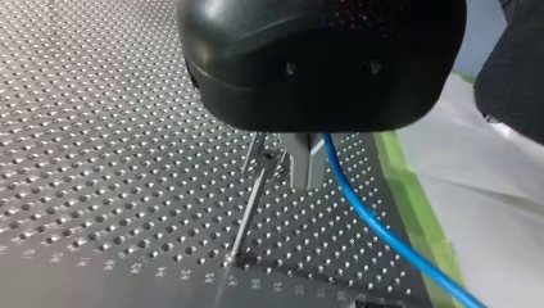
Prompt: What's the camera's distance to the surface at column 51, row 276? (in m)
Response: 0.293 m

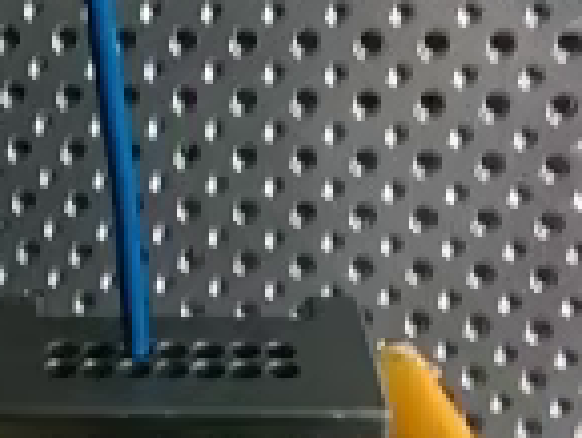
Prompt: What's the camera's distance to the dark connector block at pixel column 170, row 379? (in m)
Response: 0.117 m

